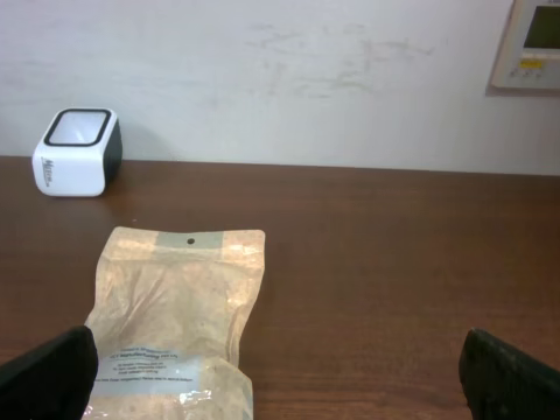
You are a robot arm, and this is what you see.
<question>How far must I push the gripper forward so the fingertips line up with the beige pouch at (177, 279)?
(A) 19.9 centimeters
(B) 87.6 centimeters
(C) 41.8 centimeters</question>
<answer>(A) 19.9 centimeters</answer>
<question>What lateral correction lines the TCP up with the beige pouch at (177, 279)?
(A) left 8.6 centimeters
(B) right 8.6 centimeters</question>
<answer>(A) left 8.6 centimeters</answer>
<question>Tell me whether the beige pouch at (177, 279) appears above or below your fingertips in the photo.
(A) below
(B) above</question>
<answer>(B) above</answer>
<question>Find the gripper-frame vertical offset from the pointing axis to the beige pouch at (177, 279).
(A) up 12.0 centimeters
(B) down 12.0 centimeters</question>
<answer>(B) down 12.0 centimeters</answer>
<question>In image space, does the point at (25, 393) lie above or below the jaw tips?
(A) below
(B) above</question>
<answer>(A) below</answer>
